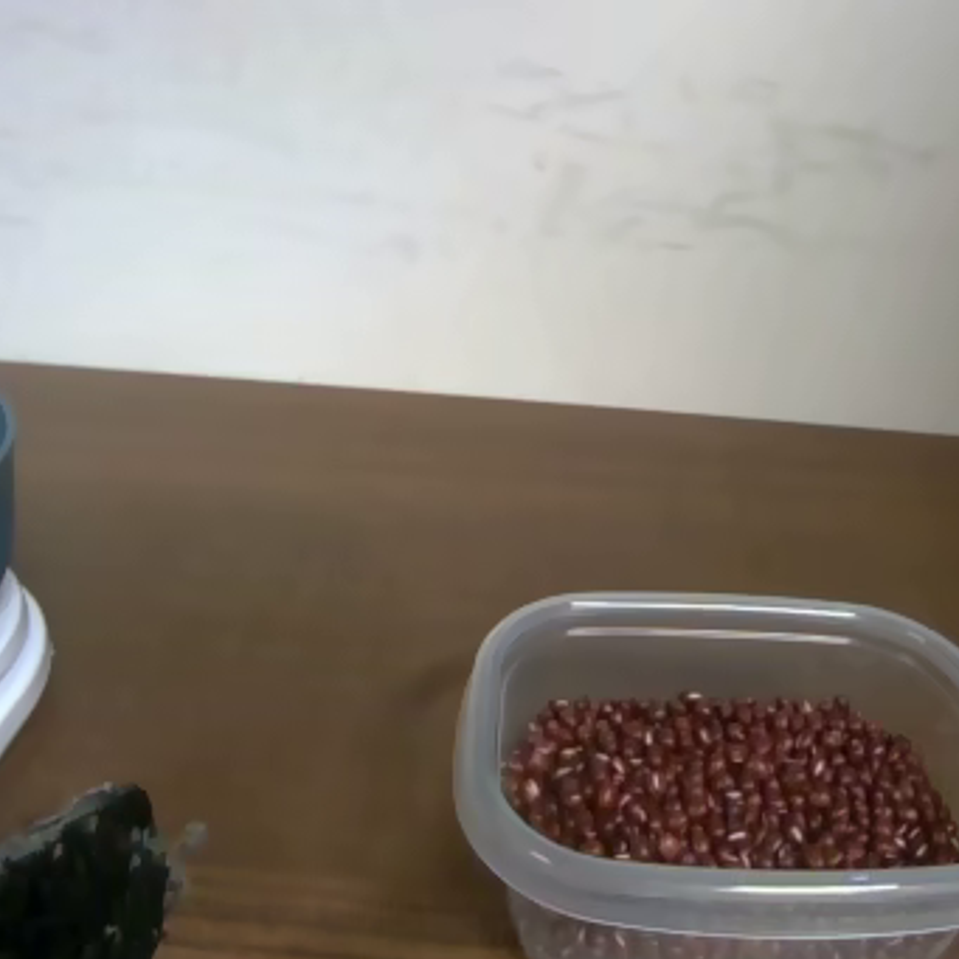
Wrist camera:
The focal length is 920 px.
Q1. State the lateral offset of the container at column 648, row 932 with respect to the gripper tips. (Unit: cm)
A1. 1.0 cm to the right.

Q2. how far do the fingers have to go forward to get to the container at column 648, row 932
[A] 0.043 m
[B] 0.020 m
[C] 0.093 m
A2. [C] 0.093 m

